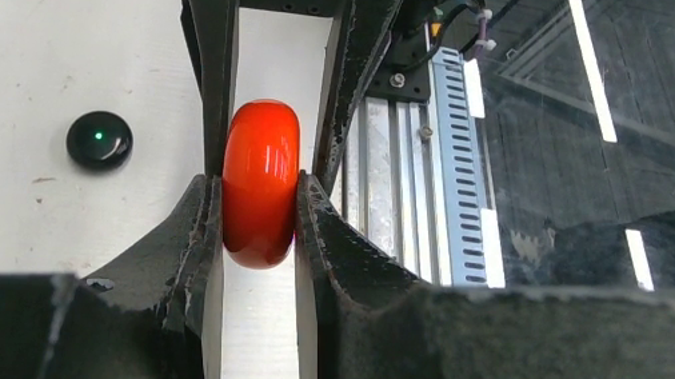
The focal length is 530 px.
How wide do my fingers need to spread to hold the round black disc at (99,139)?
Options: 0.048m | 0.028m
0.048m
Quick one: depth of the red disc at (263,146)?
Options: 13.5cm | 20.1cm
13.5cm
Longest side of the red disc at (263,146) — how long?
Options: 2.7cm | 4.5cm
4.5cm
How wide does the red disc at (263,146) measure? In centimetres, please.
1.9cm.
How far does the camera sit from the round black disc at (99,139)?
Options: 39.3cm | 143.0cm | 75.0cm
39.3cm
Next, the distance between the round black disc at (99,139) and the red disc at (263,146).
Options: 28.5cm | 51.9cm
28.5cm
